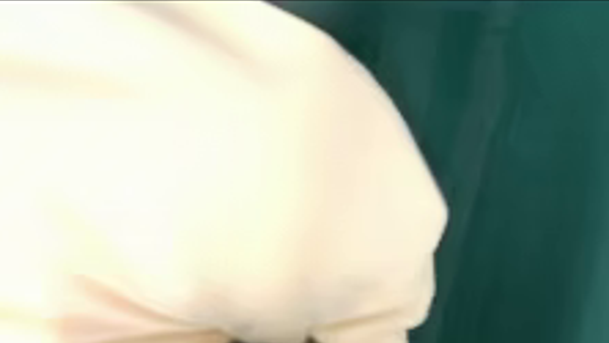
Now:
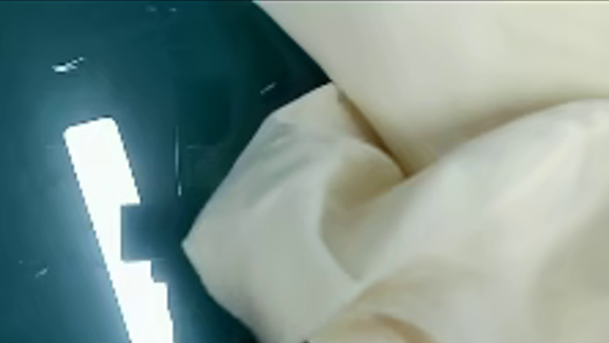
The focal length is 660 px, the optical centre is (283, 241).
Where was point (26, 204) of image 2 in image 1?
[602, 319]
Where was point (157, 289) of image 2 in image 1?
out of view
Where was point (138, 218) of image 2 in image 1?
out of view
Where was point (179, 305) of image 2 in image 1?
out of view
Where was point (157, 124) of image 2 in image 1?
out of view
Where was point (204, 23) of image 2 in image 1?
out of view
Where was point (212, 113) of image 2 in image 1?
out of view
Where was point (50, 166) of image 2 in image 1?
out of view
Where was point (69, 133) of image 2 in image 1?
out of view
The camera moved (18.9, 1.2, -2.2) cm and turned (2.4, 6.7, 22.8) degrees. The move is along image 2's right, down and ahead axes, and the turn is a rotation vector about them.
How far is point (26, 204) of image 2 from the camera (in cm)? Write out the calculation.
In image 1: (602, 319)
Lens distortion: small
Without the rotation = (602, 319) rotated by (-2.4, -6.7, -22.8) degrees = (524, 233)
Shift in x = 524 - 26 = 498 px
Pixels from centre = 524 - 283 = 241 px
Depth = (focal length * move right - pixels from centre * move ahead) / shift = (660 * 18.9 - 241 * (-2.2)) / 498 = (12474 - (-530.2)) / 498 = 13004.2 / 498 = 26.1 cm
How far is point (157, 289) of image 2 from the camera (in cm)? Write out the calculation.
In image 1: out of view, so can't triangulate
Estimated depth: about 27.2 cm
